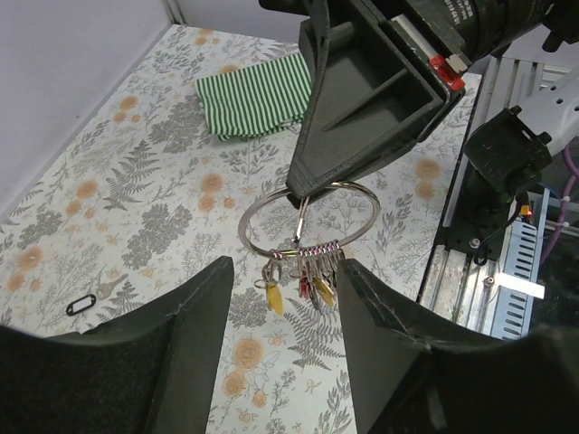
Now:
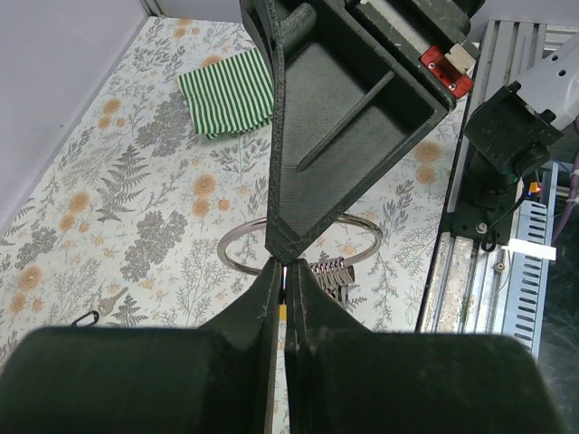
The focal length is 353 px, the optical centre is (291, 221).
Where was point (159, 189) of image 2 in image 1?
[167, 183]
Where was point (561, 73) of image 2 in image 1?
[558, 101]
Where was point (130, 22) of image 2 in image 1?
[154, 27]
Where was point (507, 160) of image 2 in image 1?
[505, 175]
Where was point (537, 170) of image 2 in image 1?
[530, 194]
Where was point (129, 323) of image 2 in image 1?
[126, 308]
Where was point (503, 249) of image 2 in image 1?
[494, 264]
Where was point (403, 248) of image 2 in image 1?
[399, 256]
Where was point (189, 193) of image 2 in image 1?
[196, 190]
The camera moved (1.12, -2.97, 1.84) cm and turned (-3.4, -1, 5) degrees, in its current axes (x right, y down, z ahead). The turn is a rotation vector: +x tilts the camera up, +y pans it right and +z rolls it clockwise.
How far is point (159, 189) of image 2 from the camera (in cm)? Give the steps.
Same point in image 1: (167, 183)
Lens distortion: small
Without the rotation = (167, 183) rotated by (3.4, 1, -5) degrees = (169, 173)
Parallax in y = 173 - 189 = -16 px
Pixels from centre = 173 - 221 = -48 px
Depth = (focal length × move down - pixels from centre × move ahead) / parallax = (353 × (-2.97) - (-48) × 1.84) / (-16) = (-1048.41 - (-88.32)) / (-16) = -960.09 / (-16) = 60.0 cm
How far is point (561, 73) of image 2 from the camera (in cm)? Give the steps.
Same point in image 1: (558, 101)
Lens distortion: small
Without the rotation = (558, 101) rotated by (3.4, 1, -5) degrees = (562, 51)
Parallax in y = 51 - 73 = -22 px
Pixels from centre = 51 - 221 = -170 px
Depth = (focal length × move down - pixels from centre × move ahead) / parallax = (353 × (-2.97) - (-170) × 1.84) / (-22) = (-1048.41 - (-312.8)) / (-22) = -735.61 / (-22) = 33.4 cm
